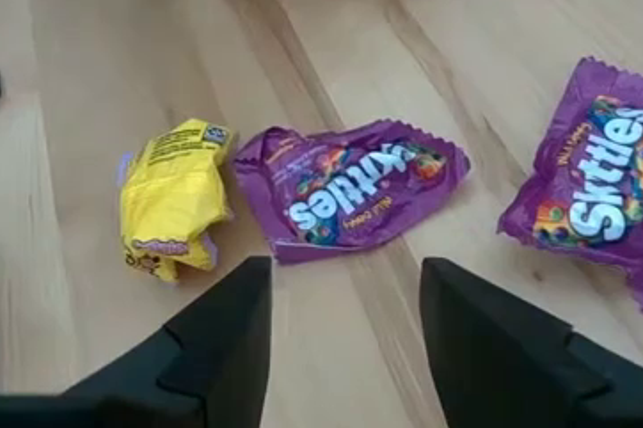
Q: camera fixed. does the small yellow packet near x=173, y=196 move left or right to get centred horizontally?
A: right
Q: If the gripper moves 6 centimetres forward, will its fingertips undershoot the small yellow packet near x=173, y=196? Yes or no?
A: yes
